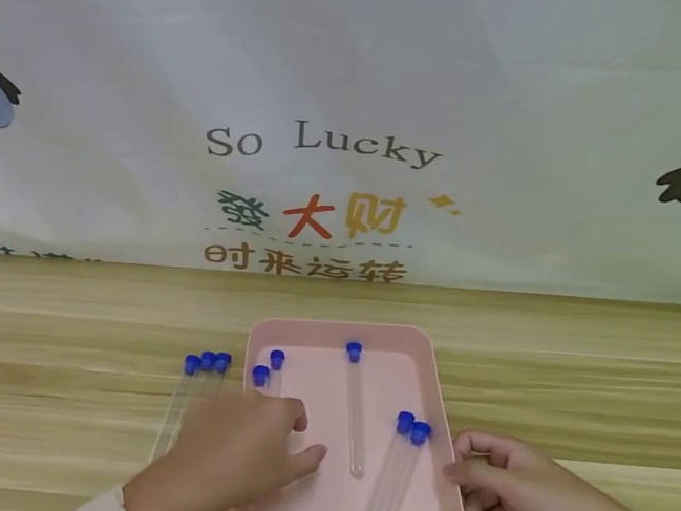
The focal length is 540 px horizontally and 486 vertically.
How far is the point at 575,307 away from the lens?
2.224 ft

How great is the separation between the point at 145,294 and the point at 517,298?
1.486 ft

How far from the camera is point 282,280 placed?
2.240 ft

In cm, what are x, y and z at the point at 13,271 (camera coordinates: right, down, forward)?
(-41.5, 2.2, 64.6)

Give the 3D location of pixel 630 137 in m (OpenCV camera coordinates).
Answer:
(0.223, -0.101, 0.456)

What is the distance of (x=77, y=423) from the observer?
0.478 metres

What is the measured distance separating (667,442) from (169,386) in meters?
0.465

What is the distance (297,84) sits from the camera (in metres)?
0.450

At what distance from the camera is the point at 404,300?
67.1 centimetres

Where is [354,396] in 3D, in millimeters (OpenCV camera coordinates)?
(13, 156, 534)

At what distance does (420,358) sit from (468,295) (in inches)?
5.50

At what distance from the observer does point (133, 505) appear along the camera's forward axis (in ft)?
1.035

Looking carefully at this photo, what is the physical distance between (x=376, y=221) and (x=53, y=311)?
15.27 inches

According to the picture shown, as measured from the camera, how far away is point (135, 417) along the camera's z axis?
19.33 inches

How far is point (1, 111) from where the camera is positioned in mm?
483

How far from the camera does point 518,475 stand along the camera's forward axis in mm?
411

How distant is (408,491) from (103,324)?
37.4cm

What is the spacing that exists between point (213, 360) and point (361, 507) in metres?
0.213
